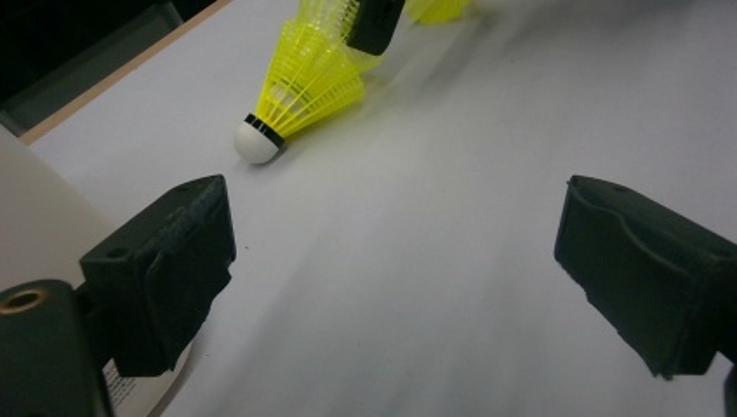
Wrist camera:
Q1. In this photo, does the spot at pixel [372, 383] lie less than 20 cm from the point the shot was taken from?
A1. yes

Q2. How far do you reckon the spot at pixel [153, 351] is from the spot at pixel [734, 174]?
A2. 21.5 cm

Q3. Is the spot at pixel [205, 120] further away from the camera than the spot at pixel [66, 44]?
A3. no

